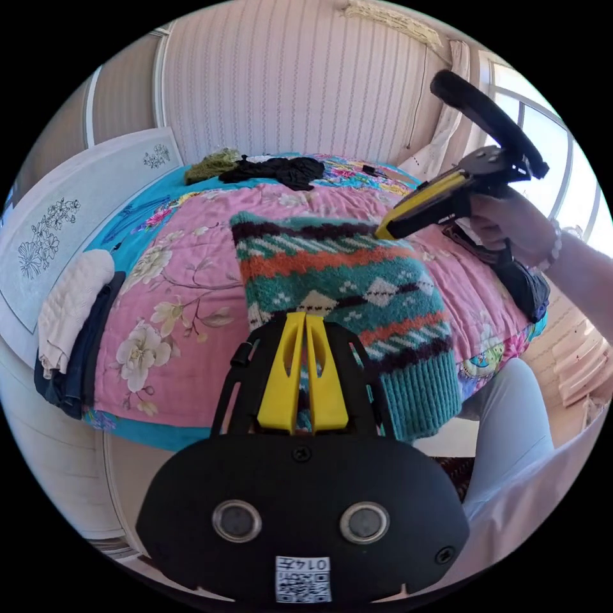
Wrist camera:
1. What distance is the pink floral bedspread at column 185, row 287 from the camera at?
298 millimeters
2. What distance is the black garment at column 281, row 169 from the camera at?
758 millimeters
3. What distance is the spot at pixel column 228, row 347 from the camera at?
250 millimeters
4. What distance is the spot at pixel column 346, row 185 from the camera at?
763 millimeters
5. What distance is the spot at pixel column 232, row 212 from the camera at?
479 millimeters
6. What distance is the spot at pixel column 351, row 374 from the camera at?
79 millimeters
